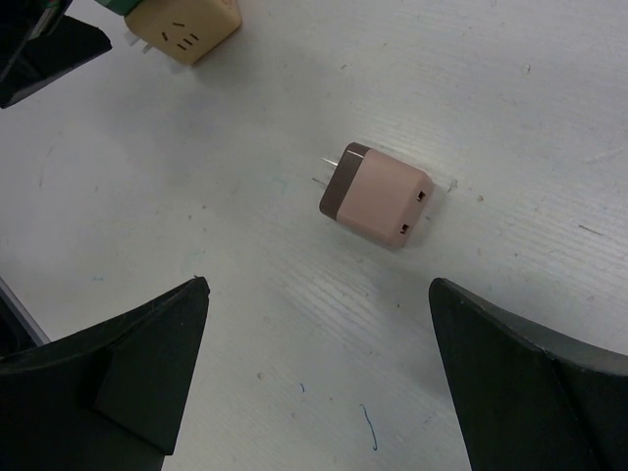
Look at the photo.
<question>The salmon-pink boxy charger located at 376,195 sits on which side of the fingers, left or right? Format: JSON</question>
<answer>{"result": "right"}</answer>
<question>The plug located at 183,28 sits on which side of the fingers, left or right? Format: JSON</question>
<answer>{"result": "left"}</answer>
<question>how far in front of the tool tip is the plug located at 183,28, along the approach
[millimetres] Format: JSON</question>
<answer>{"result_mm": 189}</answer>
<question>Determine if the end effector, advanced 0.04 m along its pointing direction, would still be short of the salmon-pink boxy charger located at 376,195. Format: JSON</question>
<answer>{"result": true}</answer>
